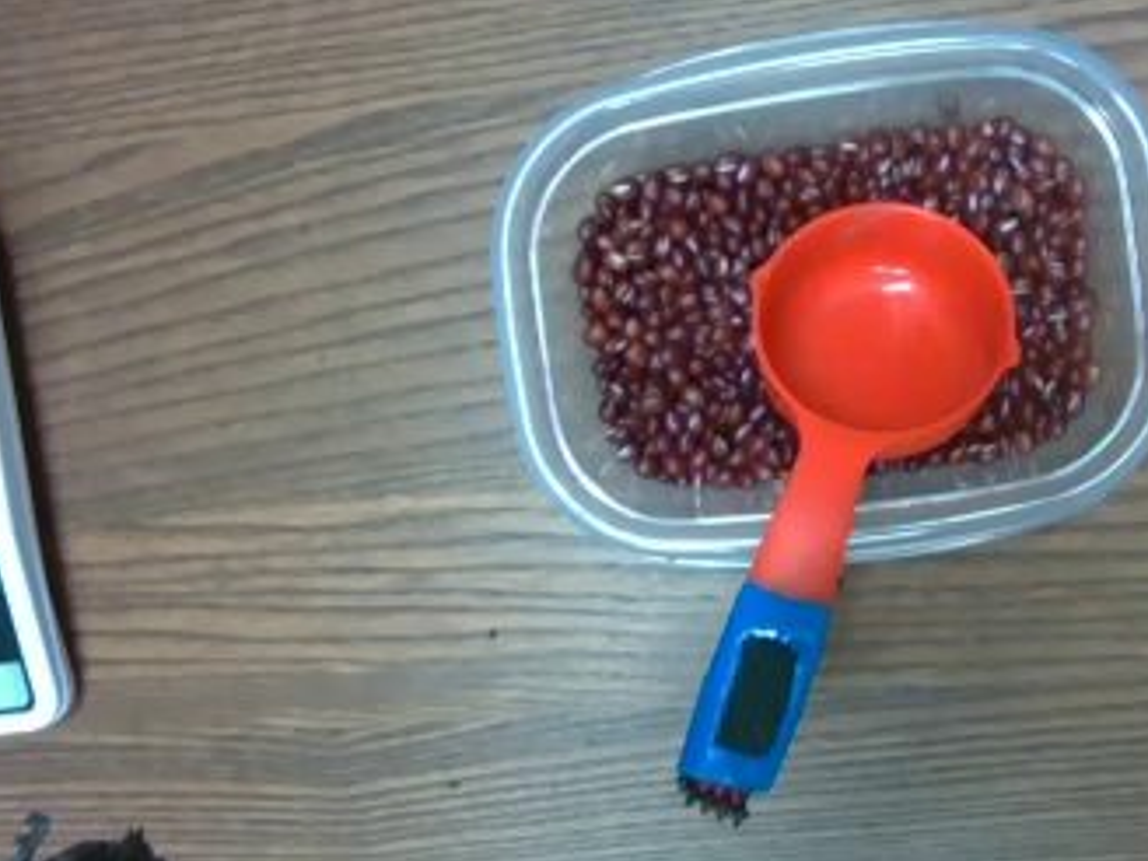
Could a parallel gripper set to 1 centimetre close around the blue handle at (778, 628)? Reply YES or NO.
NO
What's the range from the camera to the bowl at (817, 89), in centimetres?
Depth: 26.7 centimetres.
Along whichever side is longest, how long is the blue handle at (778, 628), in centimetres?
4.4 centimetres end to end.
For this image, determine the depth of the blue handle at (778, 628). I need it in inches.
The blue handle at (778, 628) sits about 10.2 inches away.
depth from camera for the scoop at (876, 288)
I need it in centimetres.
About 28.8 centimetres from the camera.
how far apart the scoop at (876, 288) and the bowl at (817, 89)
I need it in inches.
They're about 2.0 inches apart.
